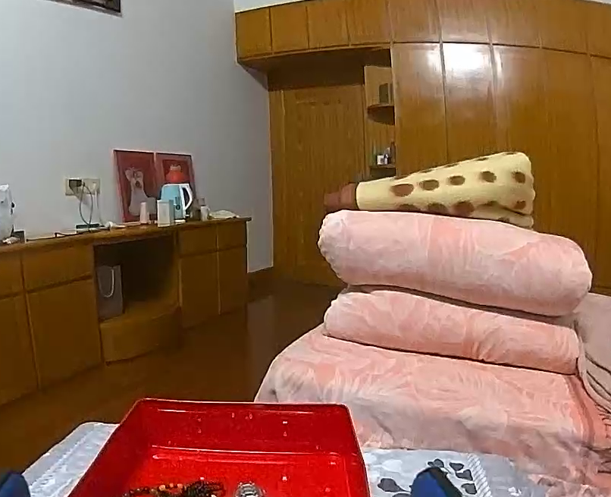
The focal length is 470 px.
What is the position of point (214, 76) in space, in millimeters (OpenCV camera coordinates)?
(-654, -1375, 3455)

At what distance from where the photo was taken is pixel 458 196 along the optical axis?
1.03 meters

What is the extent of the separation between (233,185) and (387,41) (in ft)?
5.58

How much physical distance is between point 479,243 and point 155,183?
7.732ft

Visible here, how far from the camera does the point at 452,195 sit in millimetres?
1040

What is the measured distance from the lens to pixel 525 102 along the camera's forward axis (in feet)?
9.77

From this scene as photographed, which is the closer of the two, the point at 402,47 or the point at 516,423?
the point at 516,423

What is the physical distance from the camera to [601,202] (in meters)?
2.84

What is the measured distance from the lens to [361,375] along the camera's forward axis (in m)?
0.91

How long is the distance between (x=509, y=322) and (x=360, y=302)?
1.159 feet

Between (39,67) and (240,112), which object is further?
(240,112)

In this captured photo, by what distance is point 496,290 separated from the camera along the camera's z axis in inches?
37.46

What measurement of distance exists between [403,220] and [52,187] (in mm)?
1871

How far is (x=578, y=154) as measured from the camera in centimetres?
287.9

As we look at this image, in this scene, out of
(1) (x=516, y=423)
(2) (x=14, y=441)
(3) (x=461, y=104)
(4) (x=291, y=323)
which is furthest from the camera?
(3) (x=461, y=104)

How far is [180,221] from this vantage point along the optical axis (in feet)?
8.12

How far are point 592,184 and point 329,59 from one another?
2269mm

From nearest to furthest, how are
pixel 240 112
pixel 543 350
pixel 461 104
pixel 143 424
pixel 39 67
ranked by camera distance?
pixel 143 424 < pixel 543 350 < pixel 39 67 < pixel 461 104 < pixel 240 112

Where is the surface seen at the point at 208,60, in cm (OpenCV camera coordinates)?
(-68.6, -149.3, 338.8)

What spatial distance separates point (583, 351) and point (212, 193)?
2.94 m

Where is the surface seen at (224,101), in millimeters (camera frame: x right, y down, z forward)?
(-599, -1199, 3595)

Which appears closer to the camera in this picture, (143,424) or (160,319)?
(143,424)

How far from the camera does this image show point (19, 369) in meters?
1.49
